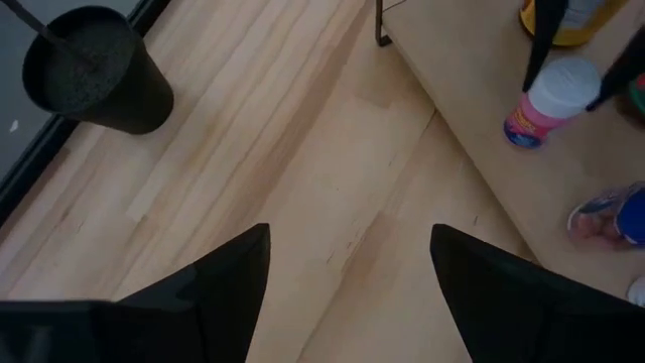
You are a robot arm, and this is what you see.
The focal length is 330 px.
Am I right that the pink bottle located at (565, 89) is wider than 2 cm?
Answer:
yes
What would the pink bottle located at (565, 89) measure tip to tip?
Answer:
roughly 8.2 cm
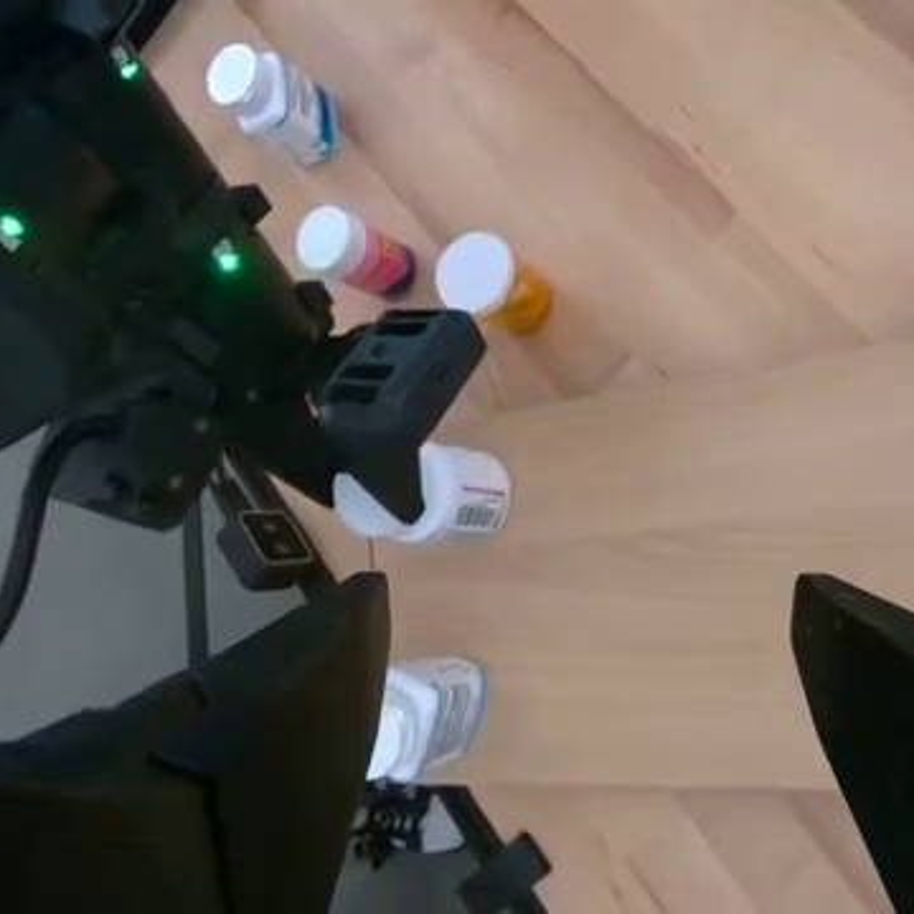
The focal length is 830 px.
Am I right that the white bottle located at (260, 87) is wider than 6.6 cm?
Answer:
no
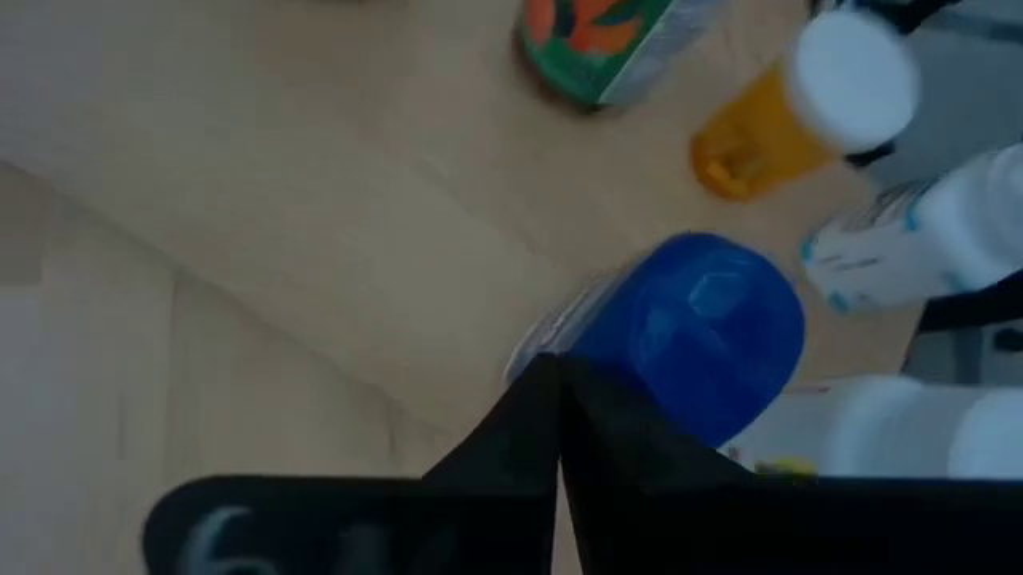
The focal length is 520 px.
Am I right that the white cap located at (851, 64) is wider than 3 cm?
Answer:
yes
